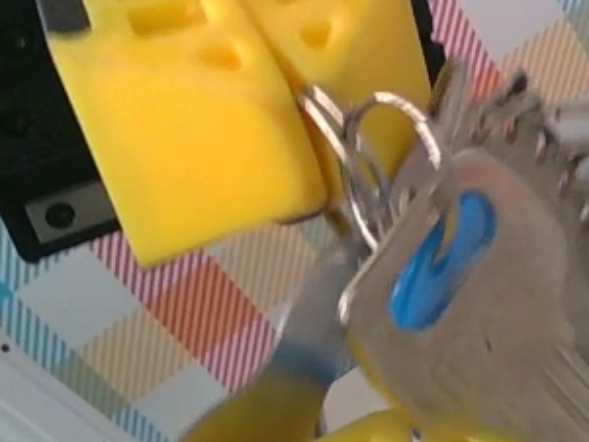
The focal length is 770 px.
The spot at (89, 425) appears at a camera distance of 0.516 metres.
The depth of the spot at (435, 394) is 0.093 metres.
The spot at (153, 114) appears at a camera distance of 0.097 metres.
